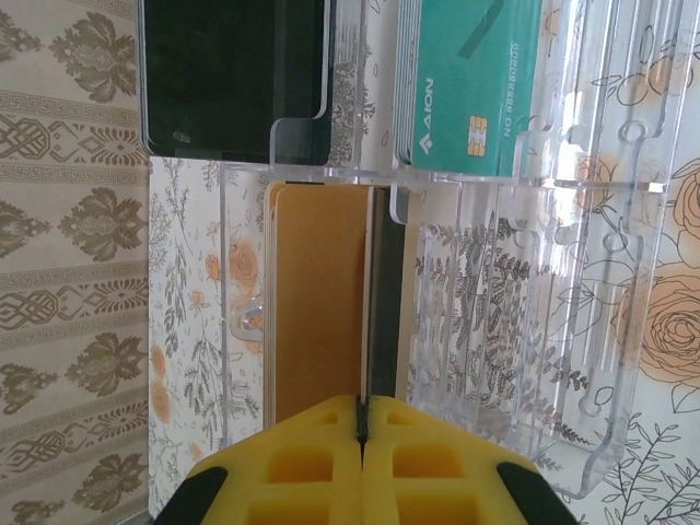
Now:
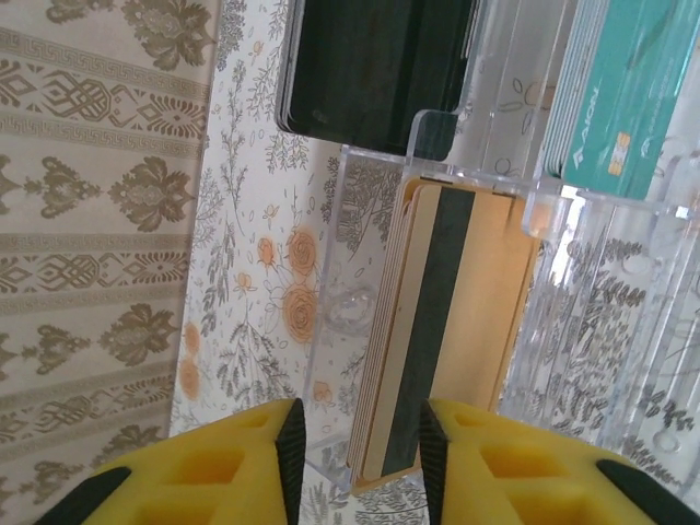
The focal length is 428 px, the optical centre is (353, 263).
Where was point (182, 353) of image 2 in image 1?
[151, 377]
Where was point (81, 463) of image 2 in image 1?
[62, 499]
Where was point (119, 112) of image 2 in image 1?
[60, 147]
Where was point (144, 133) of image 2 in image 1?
[89, 166]
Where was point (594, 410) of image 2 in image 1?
[506, 382]
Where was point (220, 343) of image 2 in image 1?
[183, 363]
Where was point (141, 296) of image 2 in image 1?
[105, 326]
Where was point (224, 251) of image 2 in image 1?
[177, 271]
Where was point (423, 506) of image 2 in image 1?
hidden
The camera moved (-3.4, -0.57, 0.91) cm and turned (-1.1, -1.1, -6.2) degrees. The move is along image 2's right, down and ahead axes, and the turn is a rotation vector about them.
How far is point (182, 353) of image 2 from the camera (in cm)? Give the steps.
In image 1: (151, 377)
Lens distortion: small
With the camera's turn undone = (151, 377) rotated by (1.1, 1.1, 6.2) degrees = (151, 346)
Shift in x = 151 - 182 = -31 px
Pixels from centre = 151 - 353 = -202 px
Depth = (focal length * move right - pixels from centre * move ahead) / shift = (428 * (-3.4) - (-202) * 0.91) / (-31) = (-1455.2 - (-183.82)) / (-31) = -1271.38 / (-31) = 41.0 cm
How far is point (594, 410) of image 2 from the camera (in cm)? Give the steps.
In image 1: (506, 382)
Lens distortion: small
With the camera's turn undone = (506, 382) rotated by (1.1, 1.1, 6.2) degrees = (501, 390)
Shift in x = 501 - 594 = -93 px
Pixels from centre = 501 - 353 = 148 px
Depth = (focal length * move right - pixels from centre * move ahead) / shift = (428 * (-3.4) - 148 * 0.91) / (-93) = (-1455.2 - 134.68) / (-93) = -1589.88 / (-93) = 17.1 cm
